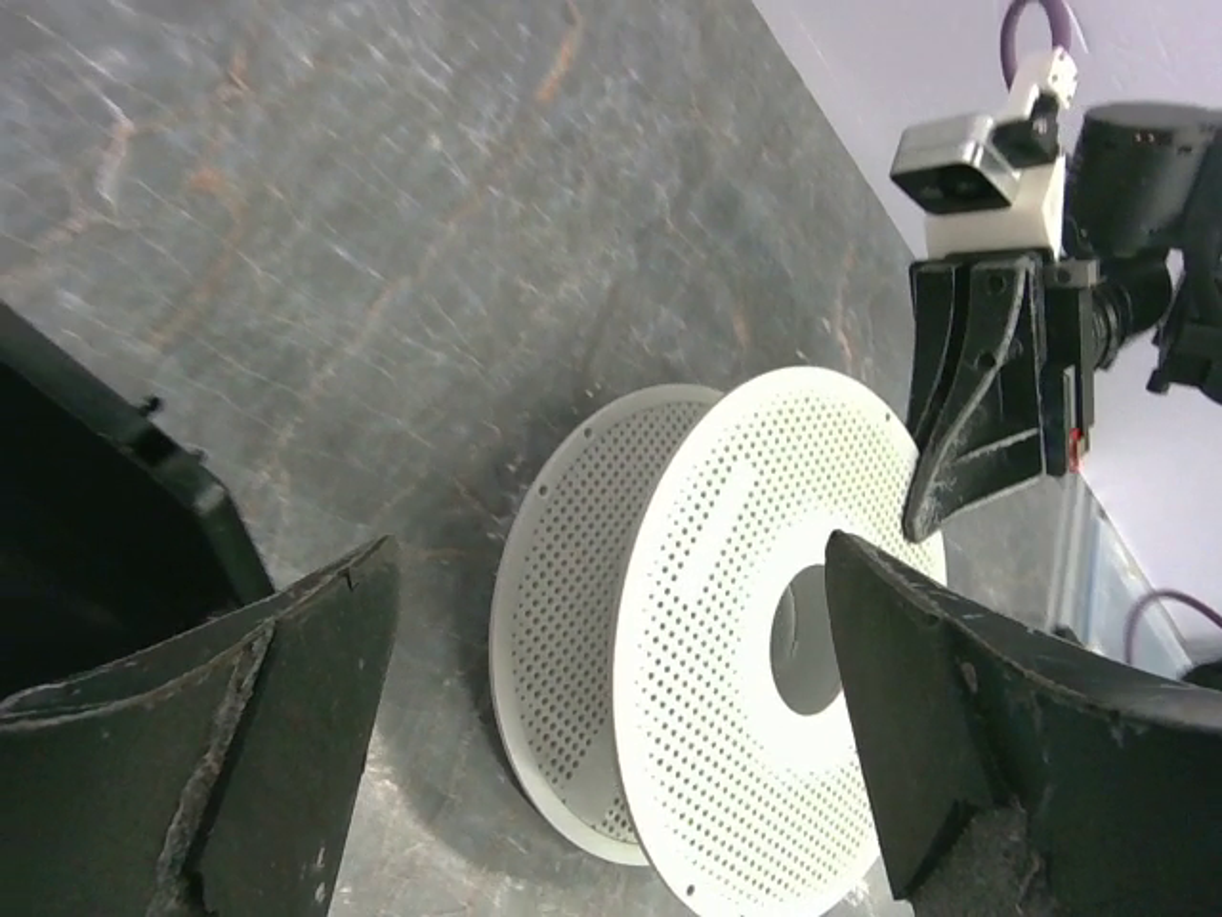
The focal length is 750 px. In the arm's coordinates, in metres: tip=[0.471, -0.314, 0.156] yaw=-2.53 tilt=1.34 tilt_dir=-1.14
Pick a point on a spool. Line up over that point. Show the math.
Spool: pixel (673, 715)
Where the gripper would land: (365, 652)
Offset right in the picture ≈ 0.068 m
Offset up in the picture ≈ -0.023 m
Picture right, in the arm's axes = (cos(yaw), sin(yaw)) = (cos(-2.53), sin(-2.53)) = (-0.819, -0.574)
Picture up, in the arm's axes = (-sin(yaw), cos(yaw)) = (0.574, -0.819)
Move = offset right · picture right + offset up · picture up = 0.068 · (-0.819, -0.574) + (-0.023) · (0.574, -0.819) = (-0.069, -0.020) m
Target = tip + move = (0.471, -0.314) + (-0.069, -0.020) = (0.402, -0.334) m
Length of the move = √((-0.069)² + (-0.020)²) = 0.072 m
Lined up already (within 0.02 m)? 0.072 ≥ 0.02, so no
